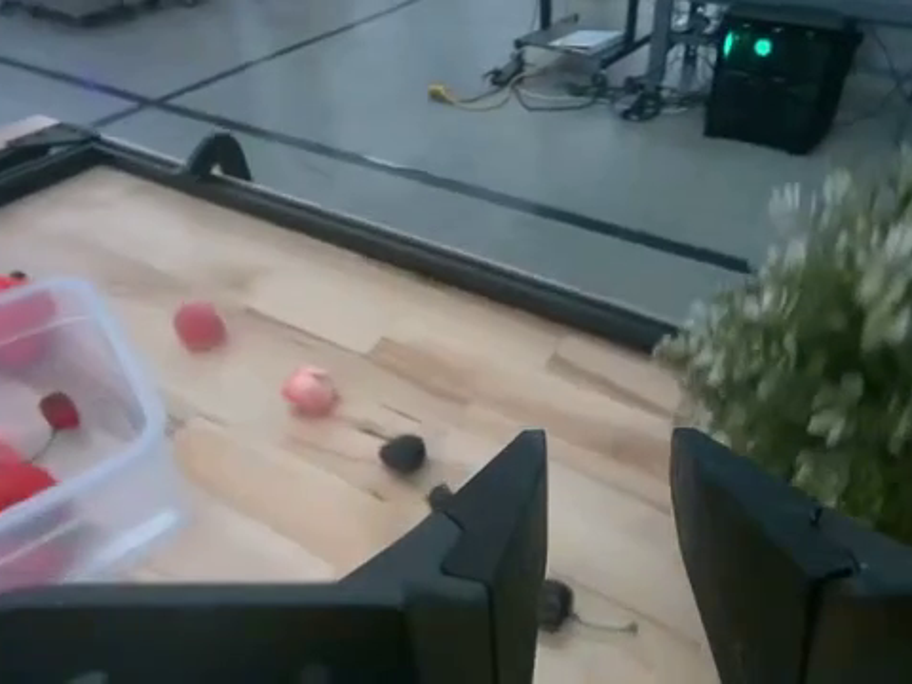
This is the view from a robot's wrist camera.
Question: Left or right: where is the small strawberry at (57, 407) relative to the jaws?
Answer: Left

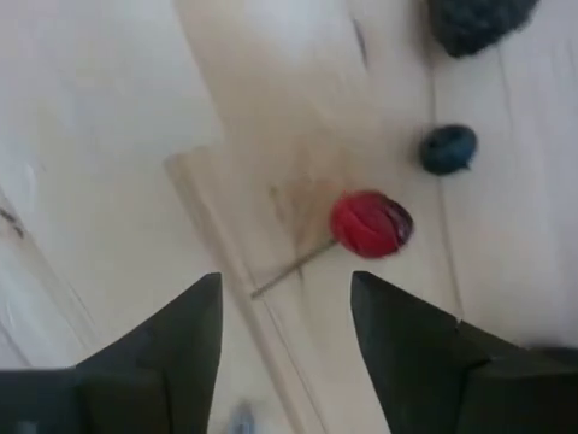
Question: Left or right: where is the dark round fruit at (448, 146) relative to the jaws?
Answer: Right

